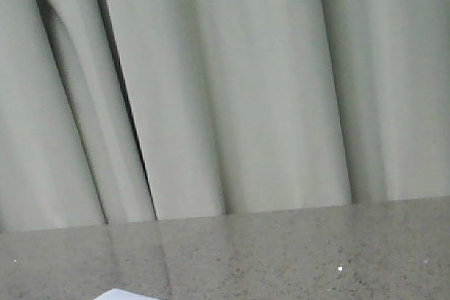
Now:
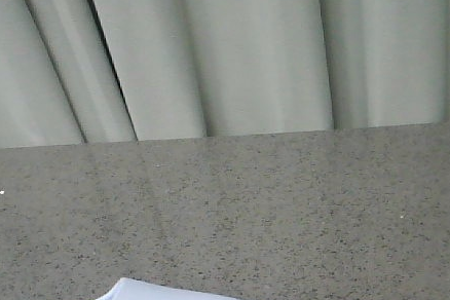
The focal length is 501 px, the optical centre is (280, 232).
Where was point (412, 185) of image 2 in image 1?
[435, 238]
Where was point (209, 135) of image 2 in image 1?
[227, 213]
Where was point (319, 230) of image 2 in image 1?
[335, 275]
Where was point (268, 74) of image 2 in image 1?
[286, 151]
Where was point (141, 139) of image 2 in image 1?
[161, 218]
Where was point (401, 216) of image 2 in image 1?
[425, 261]
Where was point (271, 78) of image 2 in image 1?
[289, 155]
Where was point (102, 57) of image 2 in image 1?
[130, 139]
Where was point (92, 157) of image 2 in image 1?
[111, 233]
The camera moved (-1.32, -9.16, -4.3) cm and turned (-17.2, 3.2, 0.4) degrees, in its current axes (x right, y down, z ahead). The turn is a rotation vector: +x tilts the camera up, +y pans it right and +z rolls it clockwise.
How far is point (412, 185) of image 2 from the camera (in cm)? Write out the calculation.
Same point in image 1: (435, 238)
Lens distortion: small
Corrected for the turn = (435, 238) rotated by (17.2, -3.2, -0.4) degrees = (410, 84)
Shift in y = 84 − 185 = -101 px
Pixels from centre = 84 − 232 = -148 px
Depth = (focal length × move down − pixels from centre × move ahead) ÷ shift = (501 × (-9.16) − (-148) × (-4.3)) ÷ (-101) = (-4589.16 − 636.4) ÷ (-101) = -5225.56 ÷ (-101) = 51.7 cm
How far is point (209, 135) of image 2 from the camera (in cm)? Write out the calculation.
Same point in image 1: (227, 213)
Lens distortion: small
Corrected for the turn = (227, 213) rotated by (17.2, -3.2, -0.4) degrees = (194, 56)
Shift in y = 56 − 135 = -79 px
Pixels from centre = 56 − 232 = -176 px
Depth = (focal length × move down − pixels from centre × move ahead) ÷ shift = (501 × (-9.16) − (-176) × (-4.3)) ÷ (-79) = (-4589.16 − 756.8) ÷ (-79) = -5345.96 ÷ (-79) = 67.7 cm
